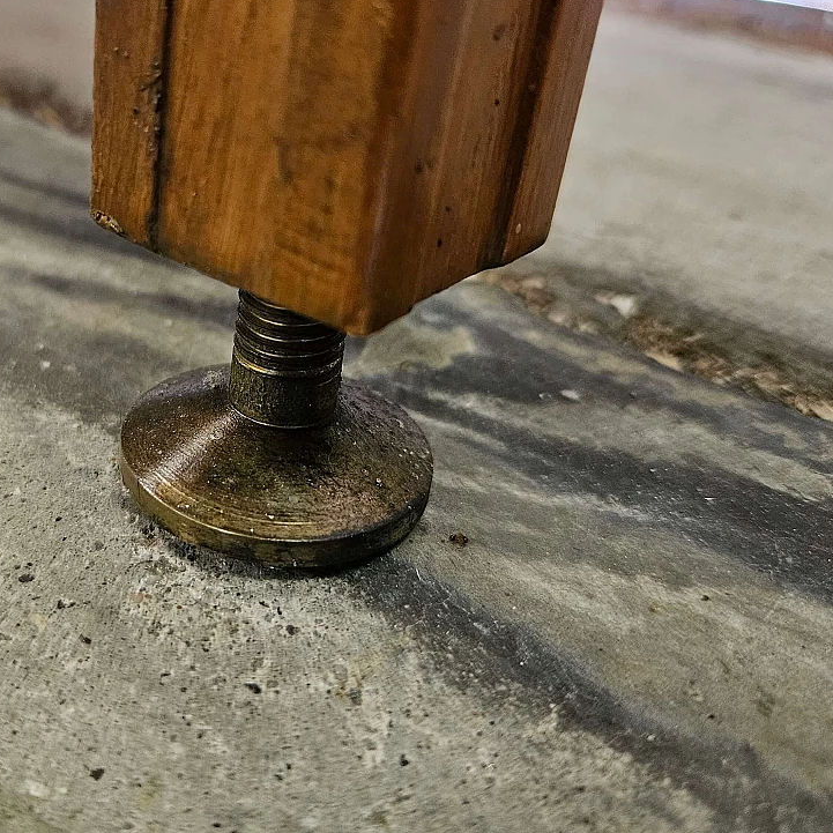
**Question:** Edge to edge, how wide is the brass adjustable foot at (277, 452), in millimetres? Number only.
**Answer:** 32

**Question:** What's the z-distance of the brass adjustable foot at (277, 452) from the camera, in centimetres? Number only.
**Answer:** 15.4

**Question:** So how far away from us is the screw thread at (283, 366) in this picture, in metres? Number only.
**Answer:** 0.151

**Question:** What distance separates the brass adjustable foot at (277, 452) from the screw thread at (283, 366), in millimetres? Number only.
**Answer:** 9

